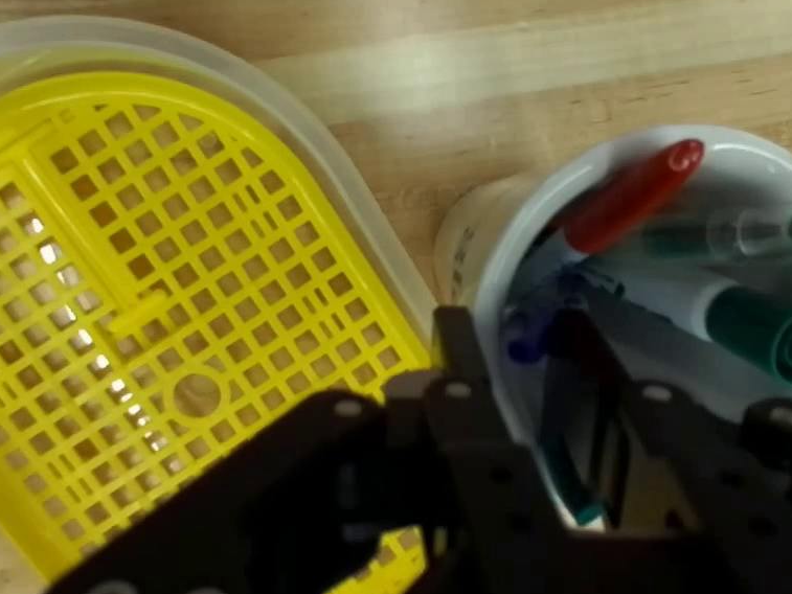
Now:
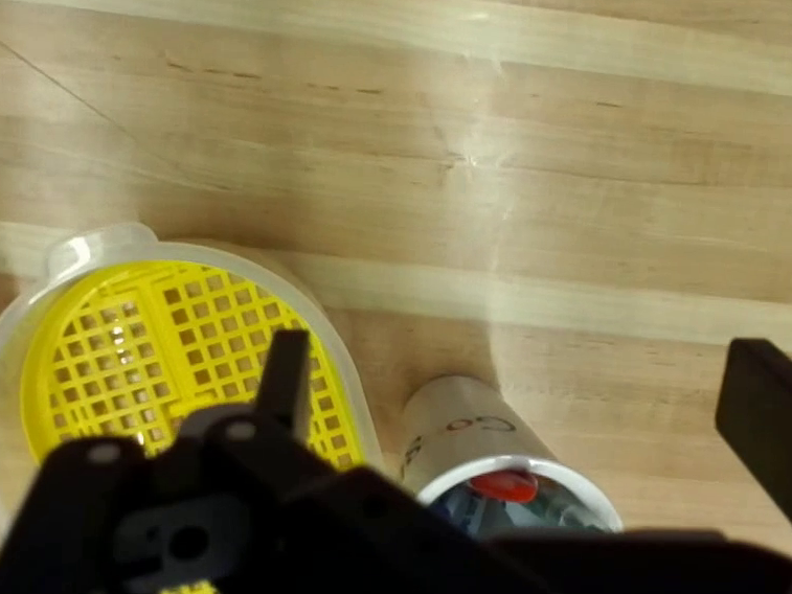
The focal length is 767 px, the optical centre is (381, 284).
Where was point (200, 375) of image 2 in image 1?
[137, 266]
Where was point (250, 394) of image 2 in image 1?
[215, 275]
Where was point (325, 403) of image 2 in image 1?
[323, 258]
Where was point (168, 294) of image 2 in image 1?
[59, 158]
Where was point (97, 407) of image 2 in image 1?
[6, 351]
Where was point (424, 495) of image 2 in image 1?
[505, 252]
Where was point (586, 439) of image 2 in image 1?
hidden
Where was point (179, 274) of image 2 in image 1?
[65, 125]
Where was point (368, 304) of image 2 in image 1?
[345, 115]
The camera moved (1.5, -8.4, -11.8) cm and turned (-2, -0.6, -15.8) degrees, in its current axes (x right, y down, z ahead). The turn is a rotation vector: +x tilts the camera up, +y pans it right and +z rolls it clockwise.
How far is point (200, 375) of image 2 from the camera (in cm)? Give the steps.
Same point in image 1: (137, 266)
Lens distortion: small
Without the rotation = (137, 266) rotated by (2, 0.6, 15.8) degrees = (163, 175)
Shift in y = 175 − 375 = -200 px
Pixels from centre = 175 − 284 = -109 px
Depth = (focal length × move down − pixels from centre × move ahead) ÷ shift = (767 × (-8.4) − (-109) × (-11.8)) ÷ (-200) = (-6442.8 − 1286.2) ÷ (-200) = -7729 ÷ (-200) = 38.6 cm
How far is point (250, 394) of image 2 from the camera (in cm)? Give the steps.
Same point in image 1: (215, 275)
Lens distortion: small
Without the rotation = (215, 275) rotated by (2, 0.6, 15.8) degrees = (235, 205)
Shift in y = 205 − 394 = -189 px
Pixels from centre = 205 − 284 = -79 px
Depth = (focal length × move down − pixels from centre × move ahead) ÷ shift = (767 × (-8.4) − (-79) × (-11.8)) ÷ (-189) = (-6442.8 − 932.2) ÷ (-189) = -7375 ÷ (-189) = 39.0 cm
